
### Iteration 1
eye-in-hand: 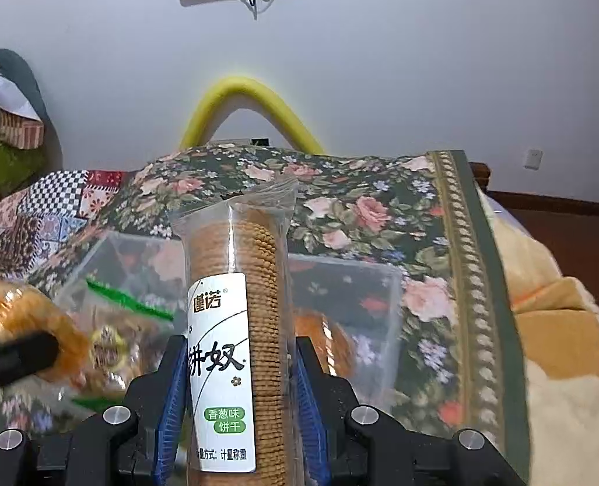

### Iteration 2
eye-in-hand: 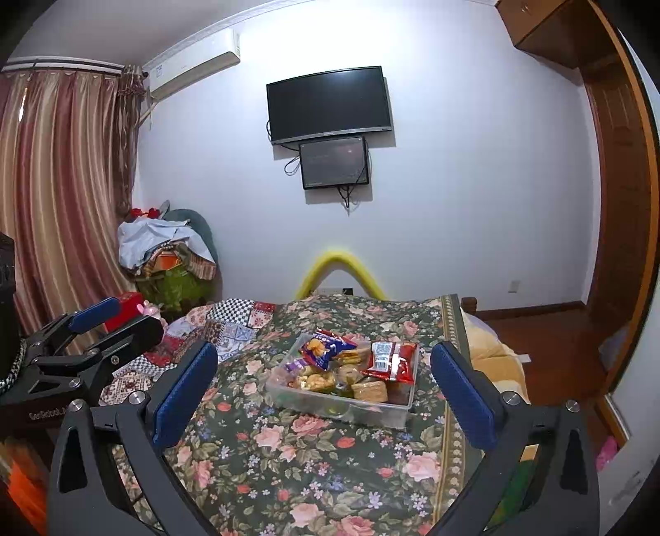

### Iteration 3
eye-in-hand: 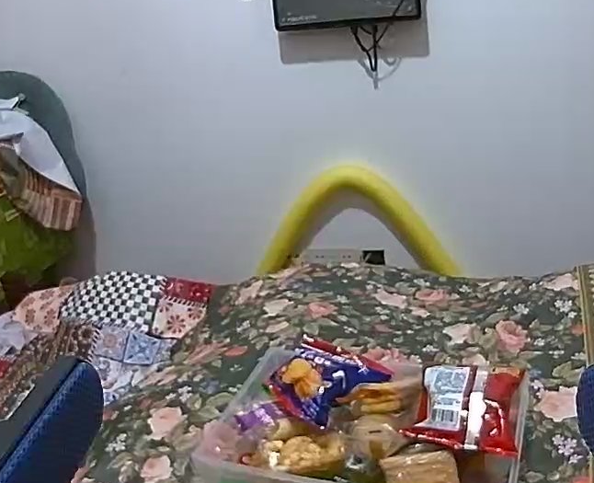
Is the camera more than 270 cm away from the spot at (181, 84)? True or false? false
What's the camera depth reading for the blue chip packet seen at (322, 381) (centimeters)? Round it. 45 cm
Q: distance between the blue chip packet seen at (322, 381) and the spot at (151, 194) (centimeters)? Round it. 143 cm
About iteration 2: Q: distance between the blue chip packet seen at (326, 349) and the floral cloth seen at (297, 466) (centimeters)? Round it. 21 cm
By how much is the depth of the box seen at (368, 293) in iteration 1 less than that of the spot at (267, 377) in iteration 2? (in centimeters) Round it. 25 cm
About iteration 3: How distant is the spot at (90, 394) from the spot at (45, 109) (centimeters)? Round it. 177 cm
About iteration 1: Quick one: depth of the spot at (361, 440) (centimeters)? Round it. 7 cm
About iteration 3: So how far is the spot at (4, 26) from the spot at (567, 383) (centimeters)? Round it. 195 cm
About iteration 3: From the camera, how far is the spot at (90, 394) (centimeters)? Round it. 11 cm
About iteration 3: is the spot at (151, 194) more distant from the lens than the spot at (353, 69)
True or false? true
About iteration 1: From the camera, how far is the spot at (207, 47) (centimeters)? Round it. 113 cm
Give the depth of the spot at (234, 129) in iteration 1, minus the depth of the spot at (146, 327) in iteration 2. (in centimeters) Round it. 121 cm
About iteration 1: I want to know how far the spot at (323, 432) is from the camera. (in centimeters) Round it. 7 cm
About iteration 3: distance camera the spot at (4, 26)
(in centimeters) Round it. 169 cm
